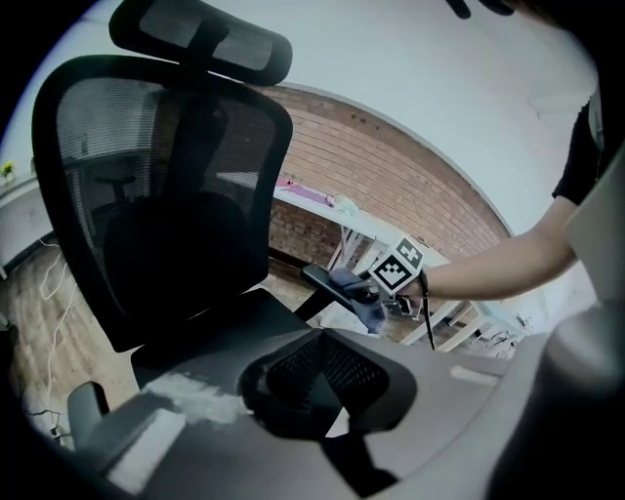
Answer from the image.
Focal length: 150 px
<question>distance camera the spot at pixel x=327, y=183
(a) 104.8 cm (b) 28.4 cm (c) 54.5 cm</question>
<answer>(a)</answer>
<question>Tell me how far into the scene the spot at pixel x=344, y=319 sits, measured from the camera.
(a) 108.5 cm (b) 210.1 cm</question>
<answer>(a)</answer>
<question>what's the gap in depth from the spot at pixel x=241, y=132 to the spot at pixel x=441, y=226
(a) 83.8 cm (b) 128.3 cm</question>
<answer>(a)</answer>
